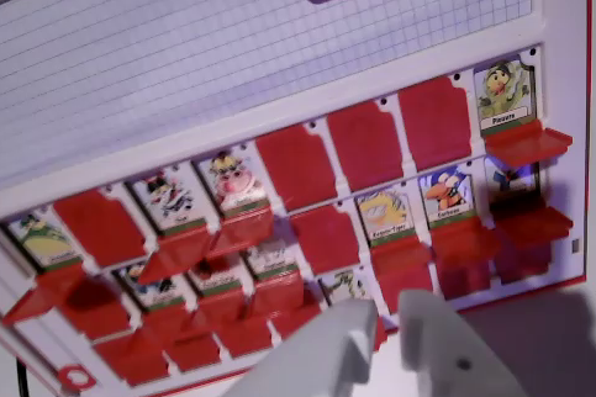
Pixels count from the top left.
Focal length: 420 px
(1) I need the width of the red flap board near [363, 130].
(a) 1.0 inches
(b) 0.5 inches
Solution: (a) 1.0 inches
